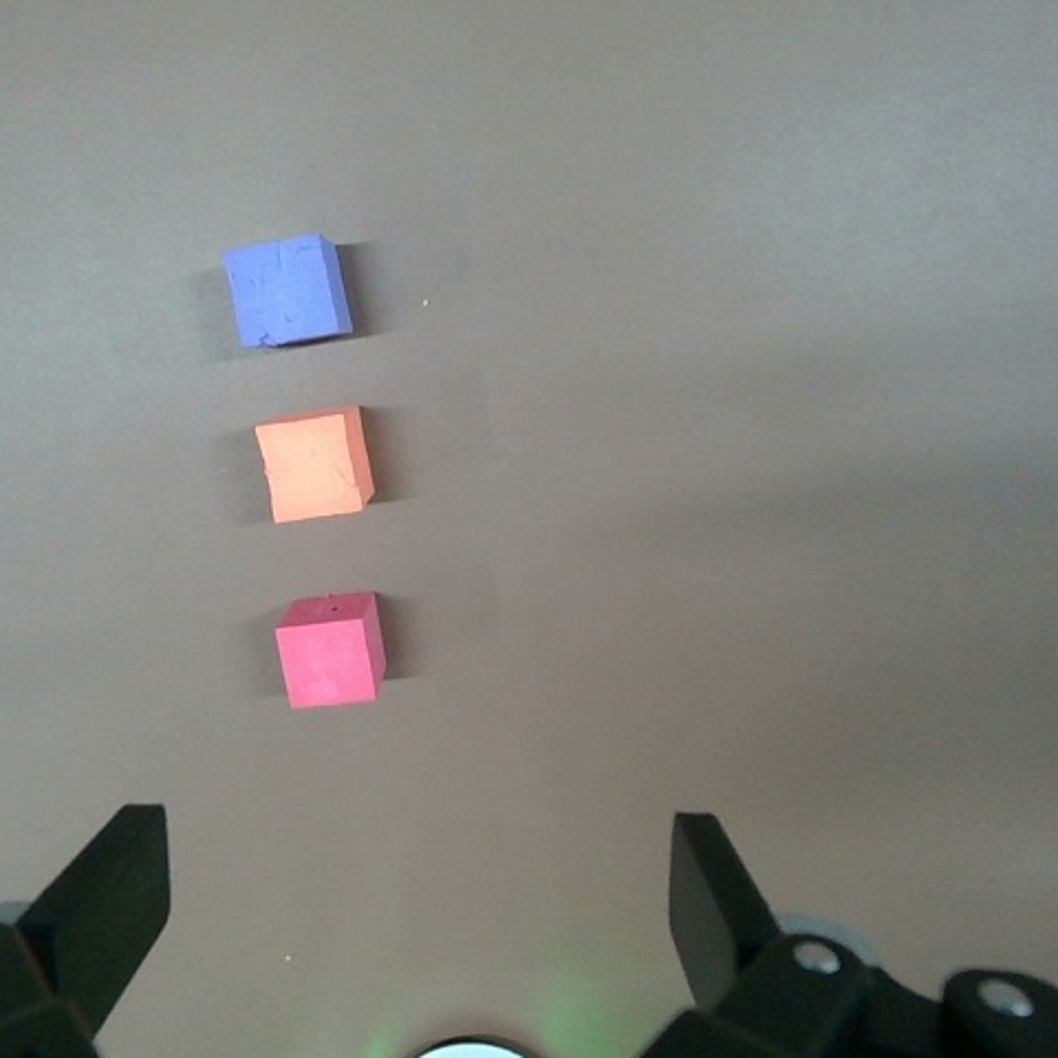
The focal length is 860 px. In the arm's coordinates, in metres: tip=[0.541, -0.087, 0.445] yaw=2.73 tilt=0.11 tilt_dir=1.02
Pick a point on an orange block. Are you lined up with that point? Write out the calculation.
Orange block: pixel (314, 452)
Going straight down, the gripper lands at: (469, 502)
Gap right in the image ~ -0.095 m
Gap up in the image ~ 0.043 m
Image right, in the arm's axes = (cos(yaw), sin(yaw)) = (cos(2.73), sin(2.73)) = (-0.916, 0.400)
Image up, in the arm's axes = (-sin(yaw), cos(yaw)) = (-0.400, -0.916)
Move = gap right * image right + gap up * image up = -0.095 * (-0.916, 0.400) + 0.043 * (-0.400, -0.916) = (0.070, -0.077) m
Goal = tip + move = (0.541, -0.087) + (0.070, -0.077) = (0.611, -0.164) m
Distance to move = sqrt(0.070**2 + (-0.077)**2) = 0.104 m
Lined up (within 0.02 m)? 0.104 >= 0.02, so no
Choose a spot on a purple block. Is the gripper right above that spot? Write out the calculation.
Purple block: pixel (287, 287)
Going straight down, the gripper lands at: (469, 502)
Gap right in the image ~ -0.105 m
Gap up in the image ~ 0.144 m
Image right, in the arm's axes = (cos(yaw), sin(yaw)) = (cos(2.73), sin(2.73)) = (-0.916, 0.400)
Image up, in the arm's axes = (-sin(yaw), cos(yaw)) = (-0.400, -0.916)
Move = gap right * image right + gap up * image up = -0.105 * (-0.916, 0.400) + 0.144 * (-0.400, -0.916) = (0.039, -0.174) m
Goal = tip + move = (0.541, -0.087) + (0.039, -0.174) = (0.580, -0.261) m
Distance to move = sqrt(0.039**2 + (-0.174)**2) = 0.178 m
Lined up (within 0.02 m)? 0.178 >= 0.02, so no
